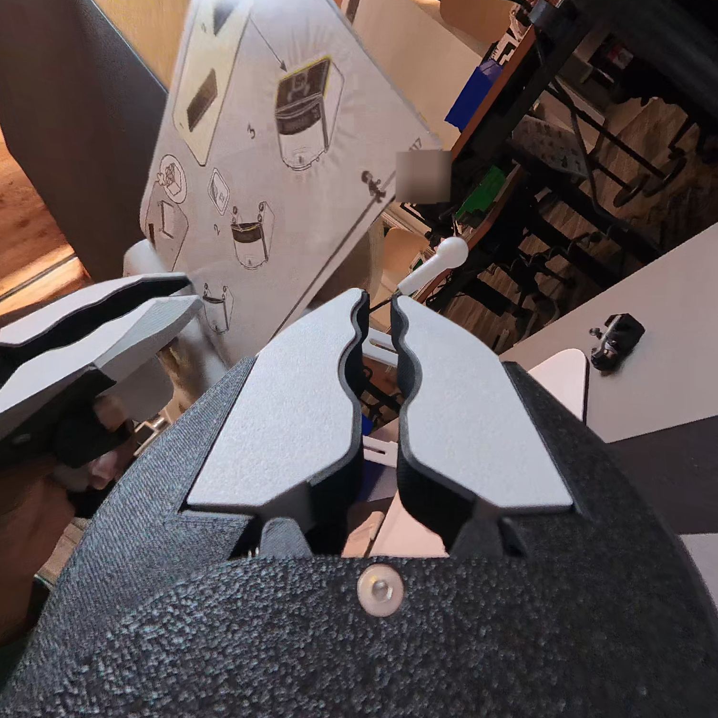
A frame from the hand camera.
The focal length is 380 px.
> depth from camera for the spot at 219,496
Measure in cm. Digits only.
6.9
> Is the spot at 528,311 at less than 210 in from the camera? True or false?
true
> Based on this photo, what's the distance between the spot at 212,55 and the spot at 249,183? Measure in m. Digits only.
0.052
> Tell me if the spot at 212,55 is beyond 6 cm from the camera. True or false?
true
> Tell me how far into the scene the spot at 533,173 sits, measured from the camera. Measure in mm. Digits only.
1519
